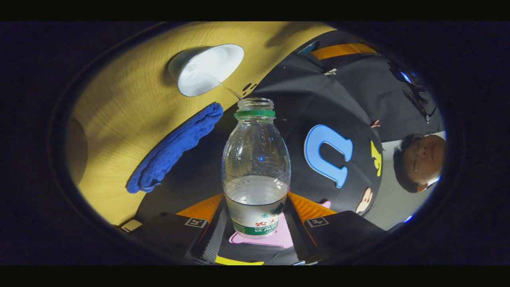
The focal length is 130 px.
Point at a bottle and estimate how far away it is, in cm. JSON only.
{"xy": [255, 167], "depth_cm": 10.1}
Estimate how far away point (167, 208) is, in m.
0.367
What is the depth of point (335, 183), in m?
0.551
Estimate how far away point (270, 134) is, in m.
0.107
